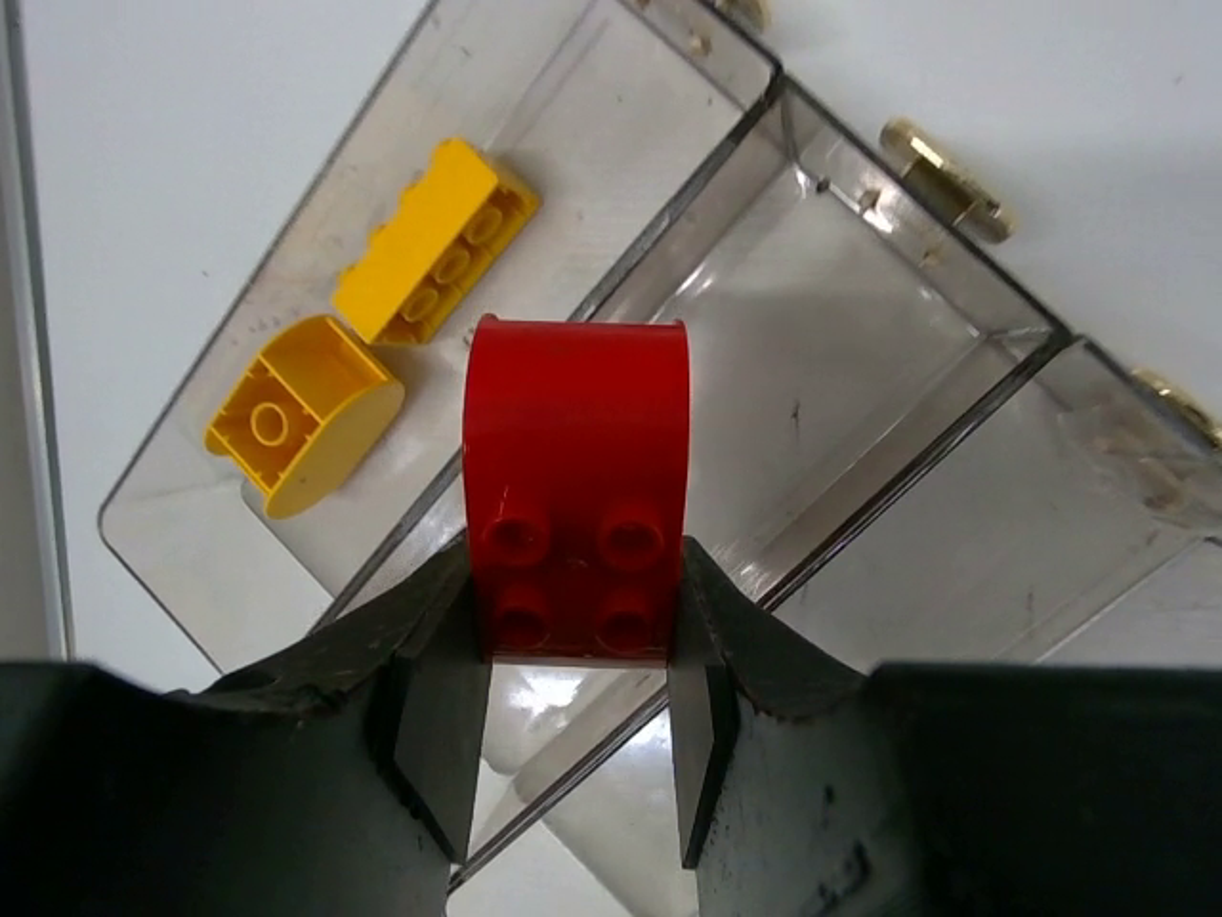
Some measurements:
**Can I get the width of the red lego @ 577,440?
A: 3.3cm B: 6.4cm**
A

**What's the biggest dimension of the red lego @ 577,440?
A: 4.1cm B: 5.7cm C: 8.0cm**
B

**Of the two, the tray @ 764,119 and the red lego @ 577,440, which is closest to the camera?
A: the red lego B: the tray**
A

